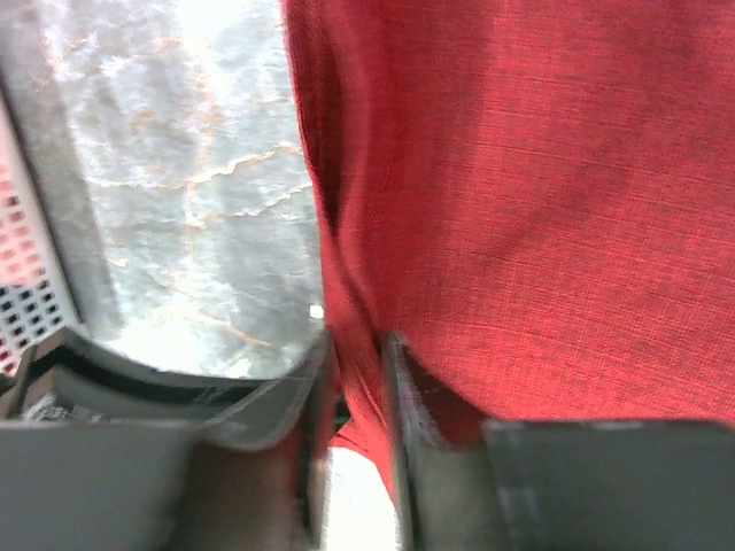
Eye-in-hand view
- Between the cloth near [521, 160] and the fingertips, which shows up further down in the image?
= the fingertips
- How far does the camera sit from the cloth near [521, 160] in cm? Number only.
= 13.3
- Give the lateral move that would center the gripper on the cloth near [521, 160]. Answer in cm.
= 4.9 right
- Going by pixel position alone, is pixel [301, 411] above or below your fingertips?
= below
